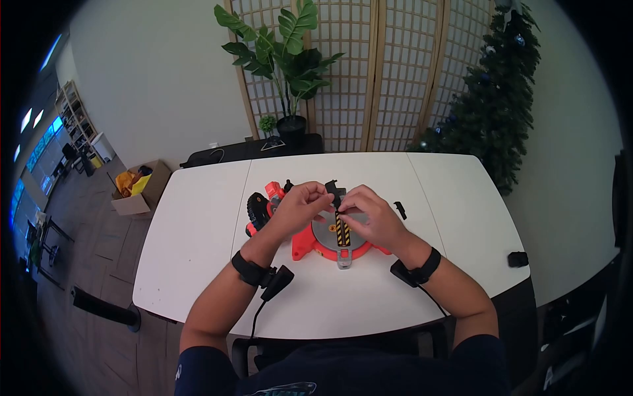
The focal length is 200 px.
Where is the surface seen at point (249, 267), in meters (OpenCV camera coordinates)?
(-0.111, 0.103, 0.289)

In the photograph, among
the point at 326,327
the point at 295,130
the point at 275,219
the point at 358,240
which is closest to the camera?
the point at 275,219

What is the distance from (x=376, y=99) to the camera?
1119 millimetres

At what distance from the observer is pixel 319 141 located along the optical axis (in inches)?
50.05

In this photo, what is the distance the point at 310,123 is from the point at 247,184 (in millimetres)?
792

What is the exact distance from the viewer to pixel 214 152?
1287 millimetres

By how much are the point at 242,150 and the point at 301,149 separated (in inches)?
15.57

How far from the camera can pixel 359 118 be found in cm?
124.6

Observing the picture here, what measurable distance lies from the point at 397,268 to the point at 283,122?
3.408ft

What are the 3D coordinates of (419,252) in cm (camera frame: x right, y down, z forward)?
(16.9, 8.8, 31.0)

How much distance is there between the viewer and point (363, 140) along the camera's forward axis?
137.1cm

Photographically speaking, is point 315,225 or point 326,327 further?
point 315,225

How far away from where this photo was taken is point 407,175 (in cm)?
66.1

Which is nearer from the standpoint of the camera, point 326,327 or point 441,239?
point 326,327

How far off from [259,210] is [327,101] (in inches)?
38.05

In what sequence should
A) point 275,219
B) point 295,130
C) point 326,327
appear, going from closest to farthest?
point 275,219, point 326,327, point 295,130

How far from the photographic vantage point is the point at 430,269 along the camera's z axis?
0.306m

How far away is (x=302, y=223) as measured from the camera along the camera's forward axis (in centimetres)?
32.3

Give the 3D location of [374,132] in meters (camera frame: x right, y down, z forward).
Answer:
(0.376, -0.479, 1.324)

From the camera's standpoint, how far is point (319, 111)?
1.207m

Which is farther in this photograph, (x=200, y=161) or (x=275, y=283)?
(x=200, y=161)

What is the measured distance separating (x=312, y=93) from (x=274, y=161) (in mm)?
559

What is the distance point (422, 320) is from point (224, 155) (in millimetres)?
1368
